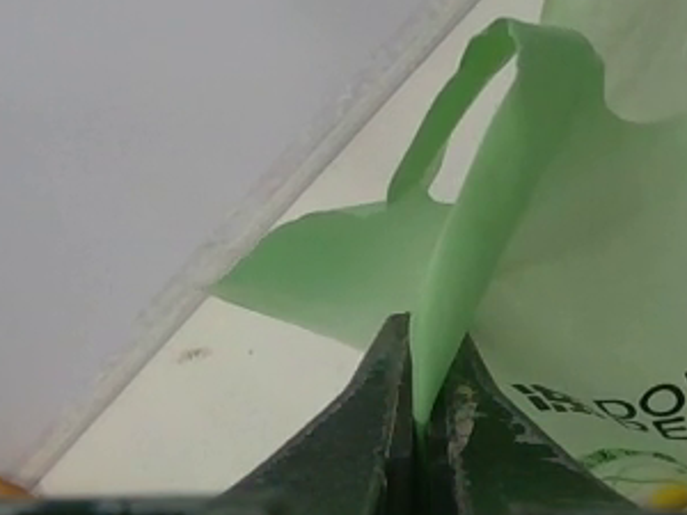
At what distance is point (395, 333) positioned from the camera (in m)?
0.134

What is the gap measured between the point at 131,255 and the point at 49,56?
148mm

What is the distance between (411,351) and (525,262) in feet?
0.084

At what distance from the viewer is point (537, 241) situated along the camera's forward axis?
135 mm

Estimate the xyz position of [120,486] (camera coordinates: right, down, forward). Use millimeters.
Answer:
(-145, 150, 613)

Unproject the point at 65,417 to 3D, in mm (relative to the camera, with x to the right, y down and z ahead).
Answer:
(-196, 113, 663)

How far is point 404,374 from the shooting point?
0.115 metres

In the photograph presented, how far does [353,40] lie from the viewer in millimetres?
625

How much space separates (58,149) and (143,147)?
0.052 meters

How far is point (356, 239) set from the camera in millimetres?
174

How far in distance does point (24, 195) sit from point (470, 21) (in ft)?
1.062

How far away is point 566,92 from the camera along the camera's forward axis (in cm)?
11.7

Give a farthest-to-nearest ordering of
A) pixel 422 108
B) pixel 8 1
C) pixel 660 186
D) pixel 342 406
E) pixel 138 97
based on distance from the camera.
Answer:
pixel 422 108, pixel 138 97, pixel 8 1, pixel 660 186, pixel 342 406

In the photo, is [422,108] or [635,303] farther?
[422,108]

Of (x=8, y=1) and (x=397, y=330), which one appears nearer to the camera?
(x=397, y=330)

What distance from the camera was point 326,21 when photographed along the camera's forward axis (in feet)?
2.001

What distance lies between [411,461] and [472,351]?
36 millimetres

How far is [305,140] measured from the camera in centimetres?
64.6

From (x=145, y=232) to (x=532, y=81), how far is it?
535 mm

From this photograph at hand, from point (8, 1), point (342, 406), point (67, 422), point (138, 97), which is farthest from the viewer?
point (67, 422)

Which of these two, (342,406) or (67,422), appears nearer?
(342,406)

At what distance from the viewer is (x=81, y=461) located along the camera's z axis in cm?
65.4

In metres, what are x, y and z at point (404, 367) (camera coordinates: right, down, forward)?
(0.008, 0.014, 0.117)
